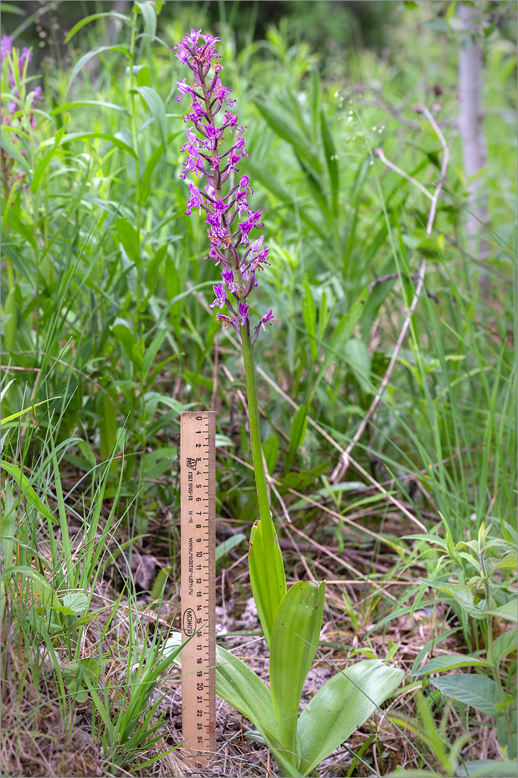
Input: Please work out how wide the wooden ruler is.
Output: 2.5 cm
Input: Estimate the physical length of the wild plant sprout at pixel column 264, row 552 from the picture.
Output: 55.7 cm
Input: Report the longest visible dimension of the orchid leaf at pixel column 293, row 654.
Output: 13.5 cm
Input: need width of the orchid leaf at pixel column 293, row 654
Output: 3.3 cm
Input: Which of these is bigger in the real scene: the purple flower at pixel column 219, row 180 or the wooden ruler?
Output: the wooden ruler
